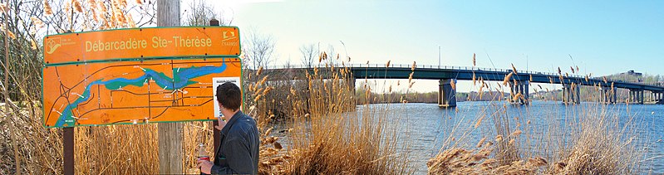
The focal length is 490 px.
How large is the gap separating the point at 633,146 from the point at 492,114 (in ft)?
7.52

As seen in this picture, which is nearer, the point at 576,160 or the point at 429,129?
the point at 576,160

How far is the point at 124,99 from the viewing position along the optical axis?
3213 mm

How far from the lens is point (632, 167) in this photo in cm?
630

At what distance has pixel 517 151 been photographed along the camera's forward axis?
5.86 m

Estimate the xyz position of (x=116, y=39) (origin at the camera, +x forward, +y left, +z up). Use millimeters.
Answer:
(3201, 1418, 318)

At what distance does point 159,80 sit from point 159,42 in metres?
0.25

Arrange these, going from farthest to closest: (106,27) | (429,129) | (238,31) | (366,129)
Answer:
1. (429,129)
2. (366,129)
3. (106,27)
4. (238,31)

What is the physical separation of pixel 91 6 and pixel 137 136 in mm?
1130

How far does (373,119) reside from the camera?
197 inches

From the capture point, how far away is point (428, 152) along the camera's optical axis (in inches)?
299

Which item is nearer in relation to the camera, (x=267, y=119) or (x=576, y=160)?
(x=267, y=119)

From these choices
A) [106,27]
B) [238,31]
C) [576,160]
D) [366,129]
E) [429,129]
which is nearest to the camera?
[238,31]

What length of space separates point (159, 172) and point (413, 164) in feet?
10.7

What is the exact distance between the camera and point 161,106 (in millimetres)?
3193

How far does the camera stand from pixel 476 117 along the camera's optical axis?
18.0ft

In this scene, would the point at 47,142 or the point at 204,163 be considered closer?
the point at 204,163

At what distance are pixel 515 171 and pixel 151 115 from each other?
3.69 m

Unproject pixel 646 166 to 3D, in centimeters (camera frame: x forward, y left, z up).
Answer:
(840, -543, -136)

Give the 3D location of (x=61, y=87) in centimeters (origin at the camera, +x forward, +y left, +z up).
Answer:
(328, 183, 0)

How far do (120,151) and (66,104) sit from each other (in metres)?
0.53

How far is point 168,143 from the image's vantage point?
318 cm

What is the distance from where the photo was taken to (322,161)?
484 centimetres
